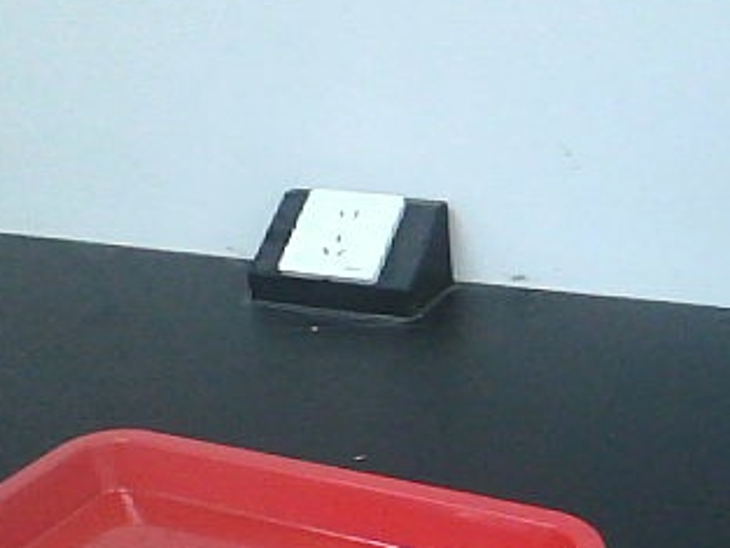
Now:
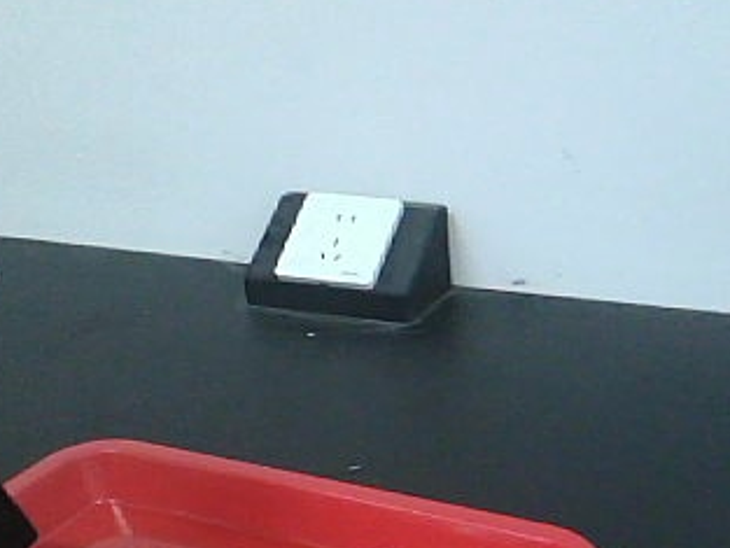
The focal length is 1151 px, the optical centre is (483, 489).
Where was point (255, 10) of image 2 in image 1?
[260, 9]
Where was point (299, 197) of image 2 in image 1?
[302, 194]
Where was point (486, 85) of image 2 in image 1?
[488, 82]
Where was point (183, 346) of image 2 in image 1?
[189, 339]
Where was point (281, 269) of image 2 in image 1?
[284, 264]
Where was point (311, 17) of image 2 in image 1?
[315, 15]
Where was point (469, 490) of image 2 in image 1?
[473, 479]
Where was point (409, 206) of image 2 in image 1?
[410, 203]
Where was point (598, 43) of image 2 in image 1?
[598, 41]
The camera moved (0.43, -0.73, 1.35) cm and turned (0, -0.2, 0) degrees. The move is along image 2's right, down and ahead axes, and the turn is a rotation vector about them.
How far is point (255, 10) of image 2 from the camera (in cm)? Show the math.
Same point in image 1: (260, 9)
Lens distortion: small
Corrected for the turn = (260, 9) rotated by (0, 0.2, 0) degrees = (264, 9)
Disparity in x = 264 - 255 = 9 px, too small to triangulate
Estimated depth ≈ 91.9 cm
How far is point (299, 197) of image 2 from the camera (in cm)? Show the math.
Same point in image 1: (302, 194)
Lens distortion: small
Corrected for the turn = (302, 194) rotated by (0, 0.2, 0) degrees = (306, 194)
Disparity in x = 306 - 299 = 7 px, too small to triangulate
Estimated depth ≈ 96.7 cm
